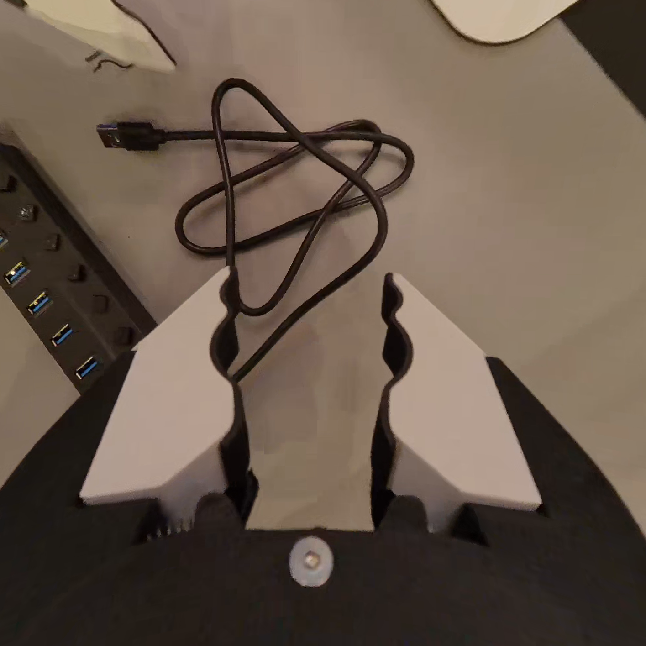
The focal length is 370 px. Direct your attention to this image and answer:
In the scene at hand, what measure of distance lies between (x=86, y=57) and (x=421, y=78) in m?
0.201

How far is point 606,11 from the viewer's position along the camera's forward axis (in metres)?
0.188

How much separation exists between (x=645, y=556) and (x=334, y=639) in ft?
0.157

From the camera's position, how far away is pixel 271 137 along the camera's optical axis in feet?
0.637

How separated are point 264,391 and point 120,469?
0.440 feet

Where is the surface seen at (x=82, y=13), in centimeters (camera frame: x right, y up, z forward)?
(-9.1, 11.7, 13.1)

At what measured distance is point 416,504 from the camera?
6.2 cm

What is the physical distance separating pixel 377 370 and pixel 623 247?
5.29 inches

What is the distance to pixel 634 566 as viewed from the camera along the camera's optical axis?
5.6 centimetres

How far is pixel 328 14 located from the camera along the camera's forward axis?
20.2cm

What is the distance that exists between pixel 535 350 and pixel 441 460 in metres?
0.144

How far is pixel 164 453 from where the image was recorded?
0.222 ft

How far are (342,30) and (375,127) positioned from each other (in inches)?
2.49

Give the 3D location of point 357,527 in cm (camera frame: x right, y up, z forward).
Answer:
(1.7, -10.3, 19.1)

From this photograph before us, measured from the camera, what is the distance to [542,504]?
64 mm

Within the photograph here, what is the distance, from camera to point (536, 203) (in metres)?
0.189

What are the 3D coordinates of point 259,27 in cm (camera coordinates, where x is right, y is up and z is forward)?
(-3.7, 17.1, 20.5)

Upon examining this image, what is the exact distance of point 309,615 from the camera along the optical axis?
0.151ft
